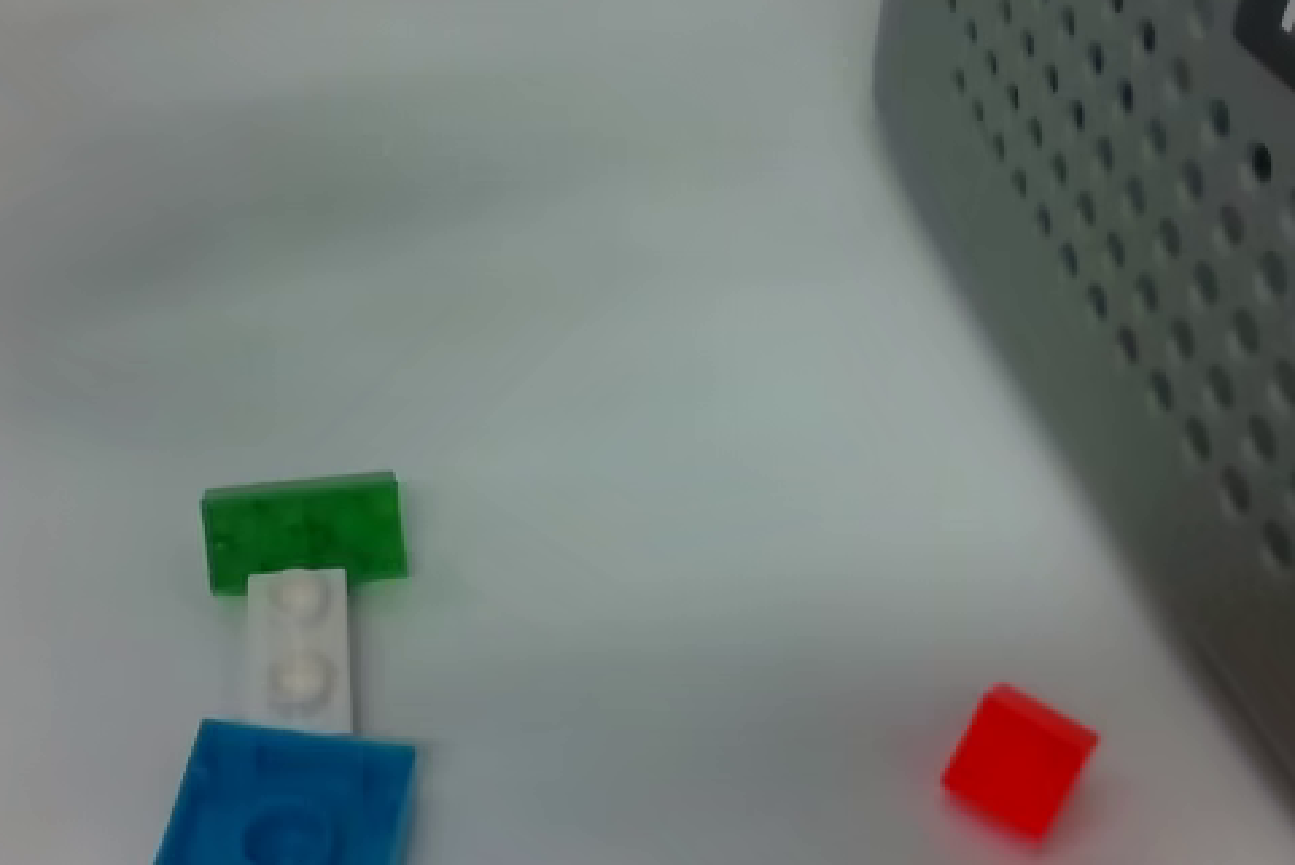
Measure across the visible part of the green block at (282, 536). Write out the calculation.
True span ≈ 3.1 cm
Endpoints: (208, 544), (398, 525)
Span in pixels = √((398 - 208)² + (544 - 525)²) = 191 px
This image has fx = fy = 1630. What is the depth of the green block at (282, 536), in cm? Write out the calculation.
Distance = focal length × true span / span in pixels = 1630 × 3.1 / 191 = 26.5 cm
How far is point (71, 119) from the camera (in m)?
0.357
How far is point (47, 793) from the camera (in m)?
0.240
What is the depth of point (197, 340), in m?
0.308
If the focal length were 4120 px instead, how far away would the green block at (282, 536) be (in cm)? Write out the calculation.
Distance = focal length × true span / span in pixels = 4120 × 3.1 / 191 = 66.9 cm
